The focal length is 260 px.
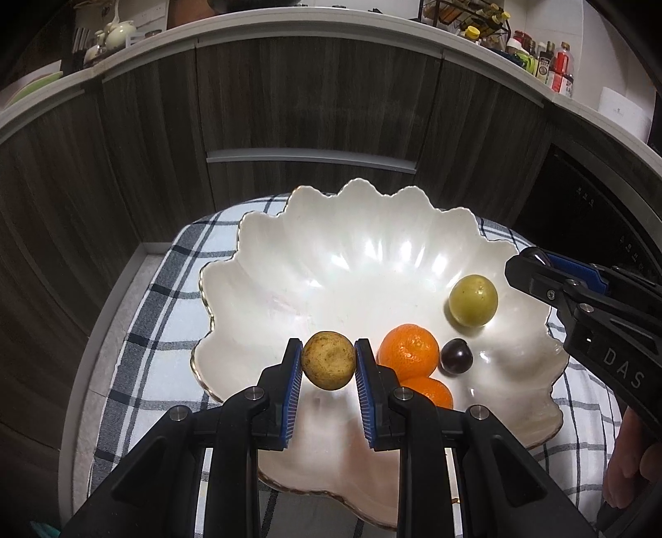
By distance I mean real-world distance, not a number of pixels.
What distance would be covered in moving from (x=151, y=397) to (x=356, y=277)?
8.36 inches

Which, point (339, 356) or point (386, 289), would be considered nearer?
point (339, 356)

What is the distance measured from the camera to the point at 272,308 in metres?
0.196

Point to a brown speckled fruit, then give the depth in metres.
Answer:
[328, 366], 0.102 metres

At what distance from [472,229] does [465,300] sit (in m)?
0.090

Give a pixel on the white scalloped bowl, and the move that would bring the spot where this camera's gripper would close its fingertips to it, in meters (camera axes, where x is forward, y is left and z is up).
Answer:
(315,265), offset (0.105, 0.011, 0.051)

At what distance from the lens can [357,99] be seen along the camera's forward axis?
1.586 ft

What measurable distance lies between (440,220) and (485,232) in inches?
5.63

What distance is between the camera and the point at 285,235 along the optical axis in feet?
0.709

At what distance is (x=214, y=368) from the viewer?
119 millimetres

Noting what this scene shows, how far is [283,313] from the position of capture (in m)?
0.201

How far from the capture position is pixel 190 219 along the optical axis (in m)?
0.750

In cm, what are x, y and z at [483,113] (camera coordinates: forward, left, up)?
(46.0, -40.7, 44.4)

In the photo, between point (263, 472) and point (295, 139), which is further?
point (295, 139)

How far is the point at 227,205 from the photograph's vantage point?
28.13 inches

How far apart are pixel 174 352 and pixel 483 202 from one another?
33.83 inches

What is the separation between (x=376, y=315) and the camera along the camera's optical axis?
21.9 centimetres

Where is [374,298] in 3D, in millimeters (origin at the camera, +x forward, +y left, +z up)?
(231, -43, -14)

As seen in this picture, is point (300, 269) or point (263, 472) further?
point (300, 269)
